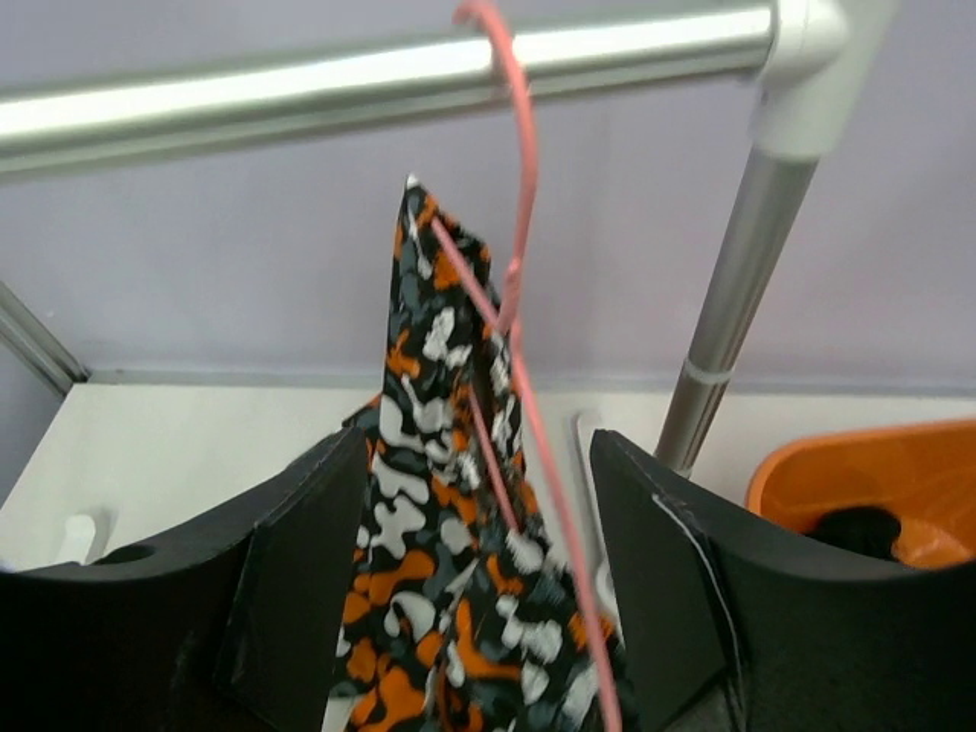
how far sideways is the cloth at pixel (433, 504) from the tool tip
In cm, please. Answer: left: 4.6 centimeters
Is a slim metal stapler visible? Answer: no
